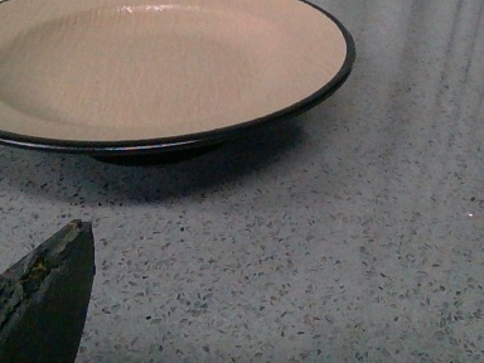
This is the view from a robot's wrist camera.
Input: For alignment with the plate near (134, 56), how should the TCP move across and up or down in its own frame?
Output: left 0.078 metres, down 0.051 metres
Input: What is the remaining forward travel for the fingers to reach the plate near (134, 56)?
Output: 0.216 metres
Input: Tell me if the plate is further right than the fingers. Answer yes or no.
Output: no
